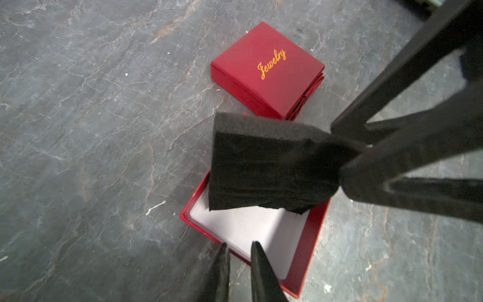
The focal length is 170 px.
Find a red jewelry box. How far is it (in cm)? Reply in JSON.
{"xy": [265, 70], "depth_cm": 16.1}
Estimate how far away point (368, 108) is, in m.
0.089
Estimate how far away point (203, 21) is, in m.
0.202
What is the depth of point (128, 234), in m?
0.120
